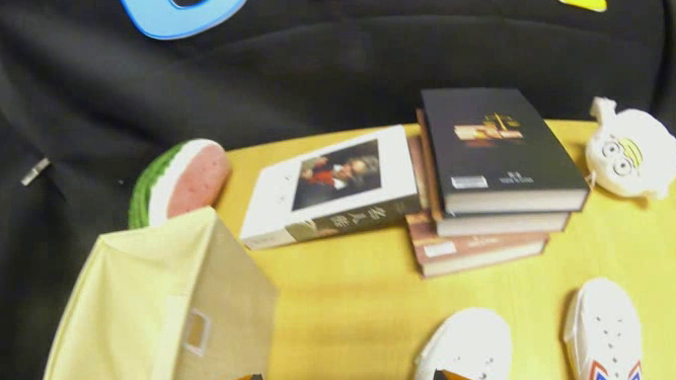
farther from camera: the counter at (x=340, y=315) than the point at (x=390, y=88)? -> No.
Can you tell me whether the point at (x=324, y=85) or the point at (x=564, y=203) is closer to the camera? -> point at (x=564, y=203)
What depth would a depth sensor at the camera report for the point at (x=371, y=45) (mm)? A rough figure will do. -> 680
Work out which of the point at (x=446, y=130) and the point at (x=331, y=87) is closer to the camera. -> point at (x=446, y=130)
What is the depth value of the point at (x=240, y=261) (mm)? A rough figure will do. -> 352
